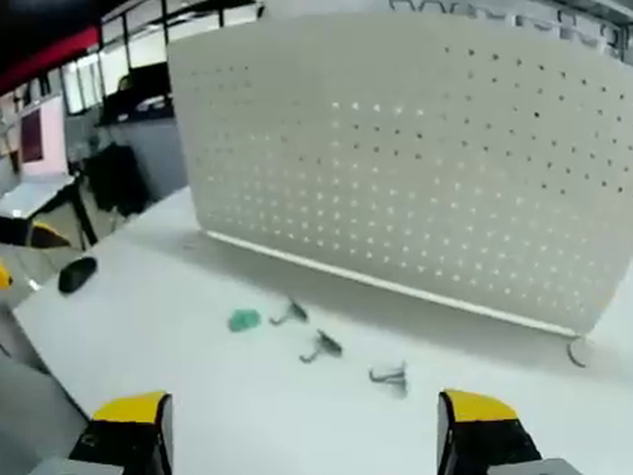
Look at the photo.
point 360,41 camera depth = 12.0 inches.
point 517,352 camera distance = 13.6 inches.
closest between point 288,457 and point 290,213 = Point 288,457.
which farther point 103,270 or point 528,44 = Point 103,270.
range to point 85,334 = 14.9 inches.
range point 103,270 to point 528,44 = 28.8 inches.
estimated 3D distance, point 360,41 to point 85,334 = 21.6 inches.
3D distance between point 517,352 and point 288,457 = 12.4 inches.
